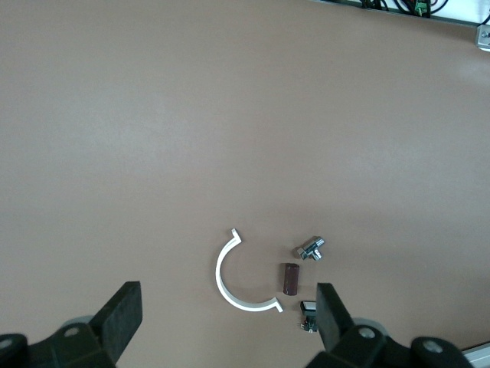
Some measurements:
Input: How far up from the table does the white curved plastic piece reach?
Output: 2.0 cm
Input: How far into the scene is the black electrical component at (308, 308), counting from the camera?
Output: 61.7 cm
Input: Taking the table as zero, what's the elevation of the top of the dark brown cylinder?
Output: 2.3 cm
